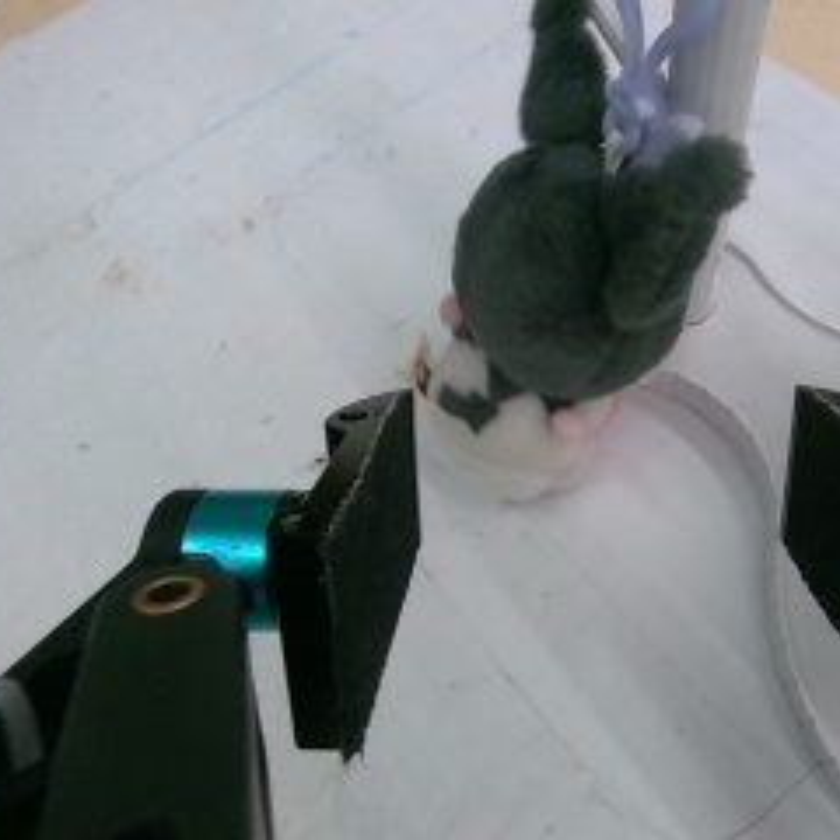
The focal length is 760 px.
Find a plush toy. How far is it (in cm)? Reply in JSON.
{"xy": [593, 211], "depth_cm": 16.6}
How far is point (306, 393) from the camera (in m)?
0.26
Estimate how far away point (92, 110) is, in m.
0.35
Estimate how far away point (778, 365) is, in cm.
23.6
